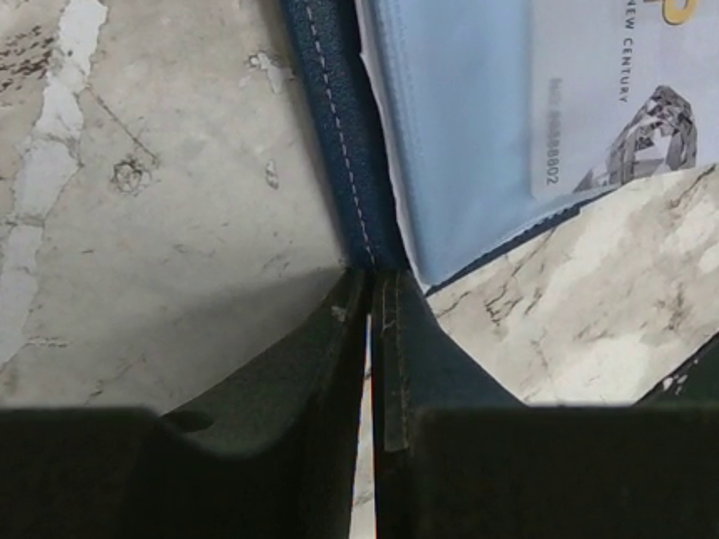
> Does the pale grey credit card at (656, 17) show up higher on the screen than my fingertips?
Yes
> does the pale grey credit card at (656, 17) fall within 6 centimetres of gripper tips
No
